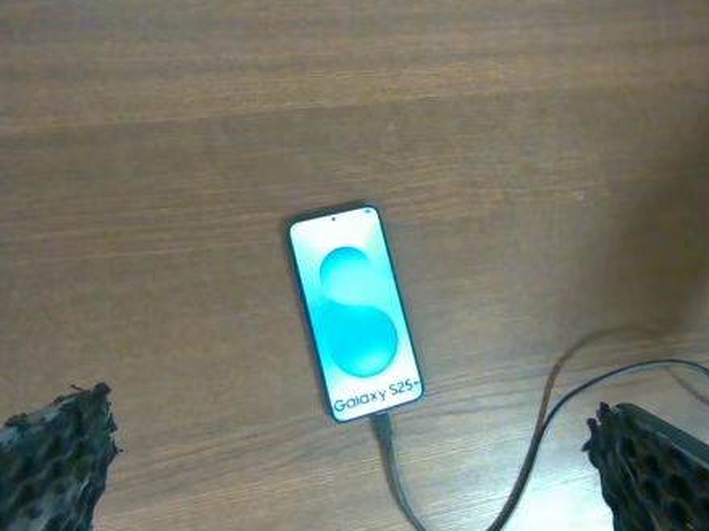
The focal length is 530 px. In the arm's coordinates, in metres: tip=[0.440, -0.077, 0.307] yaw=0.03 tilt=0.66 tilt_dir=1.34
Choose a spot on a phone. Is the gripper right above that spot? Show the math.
Phone: at (338, 241)
Going straight down, the gripper lands at: (278, 357)
Offset right in the image ≈ 0.043 m
Offset up in the image ≈ 0.091 m
Image right, in the arm's axes = (cos(yaw), sin(yaw)) = (cos(0.03), sin(0.03)) = (1.000, 0.030)
Image up, in the arm's axes = (-sin(yaw), cos(yaw)) = (-0.030, 1.000)
Move = offset right × image right + offset up × image up = 0.043 × (1.000, 0.030) + 0.091 × (-0.030, 1.000) = (0.040, 0.092) m
Goal = tip + move = (0.440, -0.077) + (0.040, 0.092) = (0.480, 0.015) m
Length of the move = √(0.040² + 0.092²) = 0.100 m
Lined up (within 0.02 m)? 0.100 ≥ 0.02, so no
